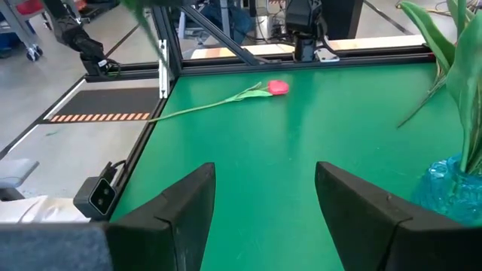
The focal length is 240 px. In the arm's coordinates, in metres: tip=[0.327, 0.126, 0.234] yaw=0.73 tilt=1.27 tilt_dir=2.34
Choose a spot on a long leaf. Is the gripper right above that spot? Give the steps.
Long leaf: at (464, 75)
Spot straight below the gripper: below the image
Error right in the image: about 0.155 m
Error up in the image: about 0.094 m
Image right, in the arm's axes = (cos(yaw), sin(yaw)) = (cos(0.73), sin(0.73)) = (0.745, 0.667)
Image up, in the arm's axes = (-sin(yaw), cos(yaw)) = (-0.667, 0.745)
Move = error right * image right + error up * image up = 0.155 * (0.745, 0.667) + 0.094 * (-0.667, 0.745) = (0.053, 0.173) m
Goal = tip + move = (0.327, 0.126) + (0.053, 0.173) = (0.380, 0.299) m
Distance to move = sqrt(0.053^2 + 0.173^2) = 0.181 m
Lined up (within 0.02 m)? 0.181 >= 0.02, so no
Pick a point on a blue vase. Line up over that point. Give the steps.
Blue vase: at (447, 193)
Spot straight below the gripper: below the image
Error right in the image: about 0.181 m
Error up in the image: about 0.078 m
Image right, in the arm's axes = (cos(yaw), sin(yaw)) = (cos(0.73), sin(0.73)) = (0.745, 0.667)
Image up, in the arm's axes = (-sin(yaw), cos(yaw)) = (-0.667, 0.745)
Move = error right * image right + error up * image up = 0.181 * (0.745, 0.667) + 0.078 * (-0.667, 0.745) = (0.083, 0.179) m
Goal = tip + move = (0.327, 0.126) + (0.083, 0.179) = (0.410, 0.305) m
Distance to move = sqrt(0.083^2 + 0.179^2) = 0.197 m
Lined up before the move (within 0.02 m)? 0.197 >= 0.02, so no
